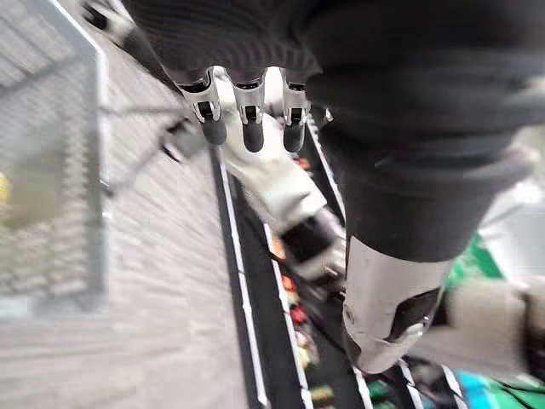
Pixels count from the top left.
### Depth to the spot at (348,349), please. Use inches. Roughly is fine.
7 inches

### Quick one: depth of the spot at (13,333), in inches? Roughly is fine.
22 inches

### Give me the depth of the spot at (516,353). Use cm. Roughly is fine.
22 centimeters

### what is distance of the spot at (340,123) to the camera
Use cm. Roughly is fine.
8 centimeters

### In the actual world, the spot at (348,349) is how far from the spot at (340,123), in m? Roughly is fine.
0.17 meters

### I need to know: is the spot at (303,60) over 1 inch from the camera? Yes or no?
yes

